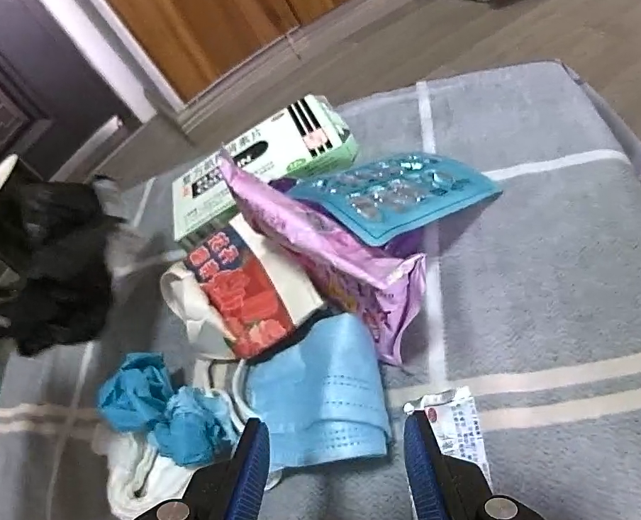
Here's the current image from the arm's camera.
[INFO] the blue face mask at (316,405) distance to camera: 15.1 centimetres
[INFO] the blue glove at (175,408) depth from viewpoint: 17.5 centimetres
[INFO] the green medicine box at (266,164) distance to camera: 28.2 centimetres
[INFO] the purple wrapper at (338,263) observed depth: 16.0 centimetres
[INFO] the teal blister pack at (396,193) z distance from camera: 19.7 centimetres
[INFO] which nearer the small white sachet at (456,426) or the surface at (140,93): the small white sachet at (456,426)
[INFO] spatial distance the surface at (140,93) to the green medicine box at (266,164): 98.7 centimetres
